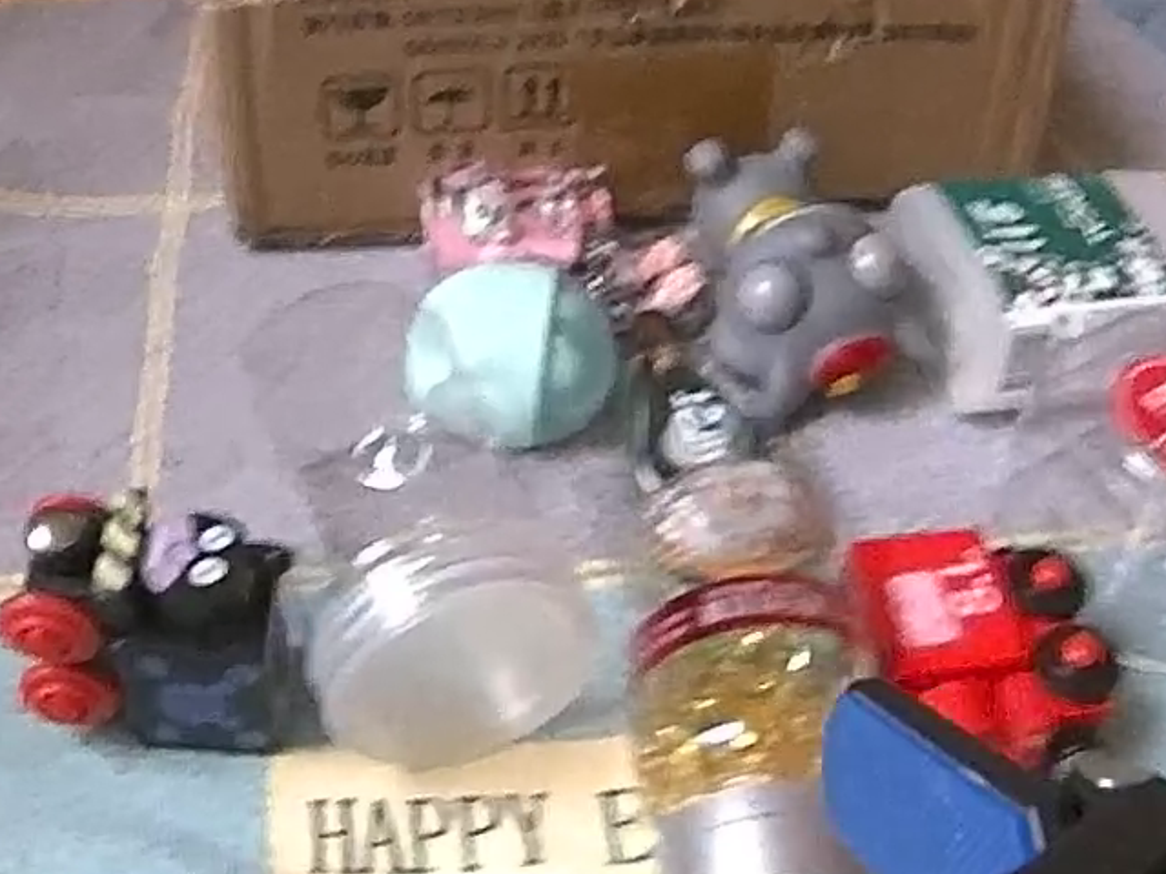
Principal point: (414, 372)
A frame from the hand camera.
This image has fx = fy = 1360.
> With the camera at the origin and axes x right, y down, z forward, what are the coordinates of the black toy train in cm?
(-4.3, 4.5, 23.8)
> Where would the green label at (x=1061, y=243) be in the camera's coordinate system (x right, y down, z forward)? Give x, y, z in cm.
(17.2, -3.2, 31.5)
> x, y, z in cm of the yellow card reading HAPPY relative to the camera (x right, y down, z forward)?
(2.6, 9.0, 24.1)
> The camera defines the axes x right, y down, z forward. What's the position of the grey mouse toy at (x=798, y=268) relative to it in cm?
(10.0, -2.4, 31.8)
